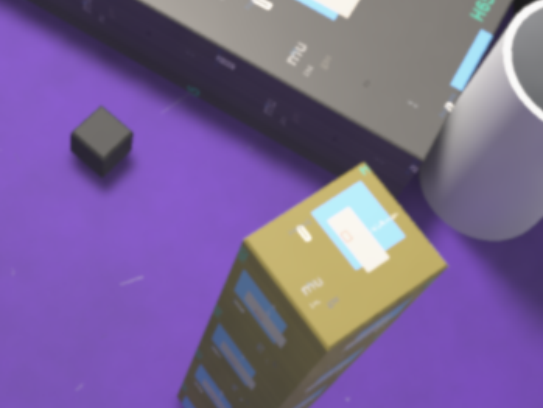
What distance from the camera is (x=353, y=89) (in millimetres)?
470

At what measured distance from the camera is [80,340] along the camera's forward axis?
0.451m

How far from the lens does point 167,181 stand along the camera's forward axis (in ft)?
1.613

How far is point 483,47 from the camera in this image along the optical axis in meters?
0.493

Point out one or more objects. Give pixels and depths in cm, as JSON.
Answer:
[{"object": "cube", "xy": [101, 140], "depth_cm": 47.0}, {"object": "mug", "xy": [520, 147], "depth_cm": 43.5}, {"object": "box", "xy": [304, 310], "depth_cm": 27.5}]

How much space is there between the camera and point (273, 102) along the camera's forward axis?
0.483 m

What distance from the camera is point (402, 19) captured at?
0.491m

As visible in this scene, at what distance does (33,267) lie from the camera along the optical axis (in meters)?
0.461

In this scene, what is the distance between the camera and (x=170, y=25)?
474 mm
